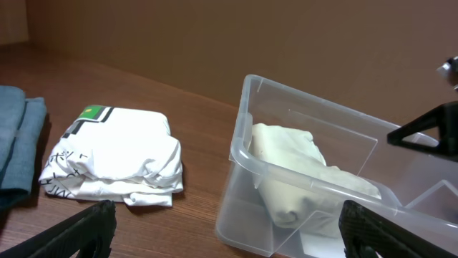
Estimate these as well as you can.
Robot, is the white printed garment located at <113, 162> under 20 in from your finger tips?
Yes
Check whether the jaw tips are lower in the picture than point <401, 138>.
Yes
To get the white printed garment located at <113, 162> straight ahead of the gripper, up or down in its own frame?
Down
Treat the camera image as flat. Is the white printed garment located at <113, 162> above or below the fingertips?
Above
